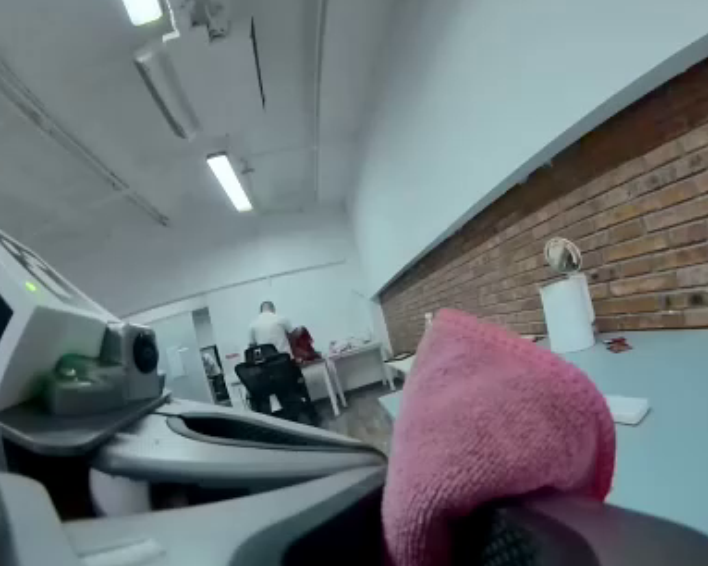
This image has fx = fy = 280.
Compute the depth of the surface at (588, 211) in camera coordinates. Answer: 0.73 m
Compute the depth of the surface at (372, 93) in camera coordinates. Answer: 2.33 m
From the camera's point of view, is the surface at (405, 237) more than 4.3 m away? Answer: no
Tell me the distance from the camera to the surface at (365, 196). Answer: 3.28 m
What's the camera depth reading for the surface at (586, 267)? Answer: 0.77 m
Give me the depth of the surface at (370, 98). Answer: 2.39 m
